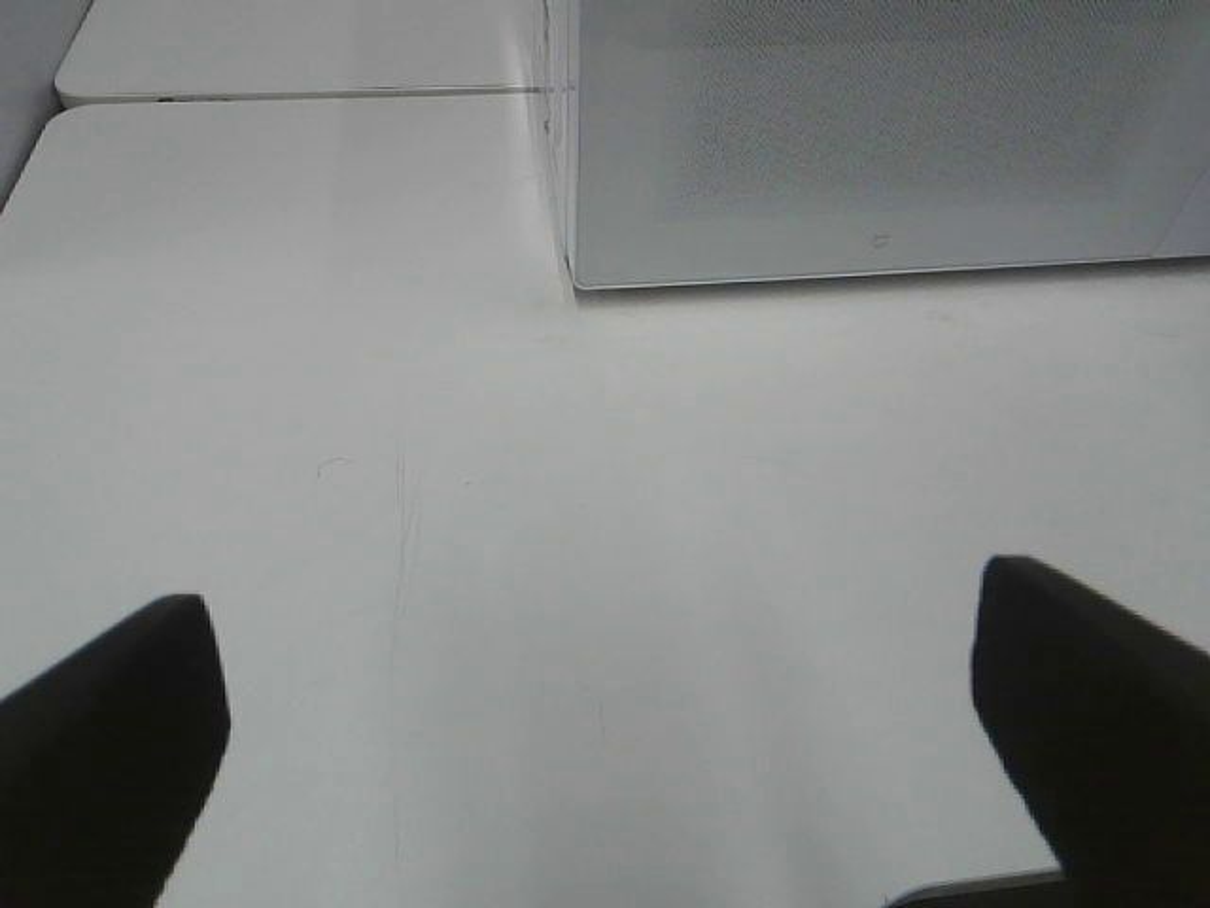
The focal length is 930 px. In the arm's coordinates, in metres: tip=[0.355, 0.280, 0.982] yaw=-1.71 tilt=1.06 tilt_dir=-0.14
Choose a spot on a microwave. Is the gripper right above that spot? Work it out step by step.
Microwave: at (889, 131)
Going straight down, the gripper lands: below the image
Error right in the image ≈ 0.151 m
Error up in the image ≈ 0.356 m
Image right, in the arm's axes = (cos(yaw), sin(yaw)) = (cos(-1.71), sin(-1.71)) = (-0.139, -0.990)
Image up, in the arm's axes = (-sin(yaw), cos(yaw)) = (0.990, -0.139)
Move = error right × image right + error up × image up = 0.151 × (-0.139, -0.990) + 0.356 × (0.990, -0.139) = (0.331, -0.199) m
New position = tip + move = (0.355, 0.280) + (0.331, -0.199) = (0.686, 0.081) m
Length of the move = √(0.331² + (-0.199)²) = 0.386 m
Lined up (within 0.02 m)? 0.386 ≥ 0.02, so no
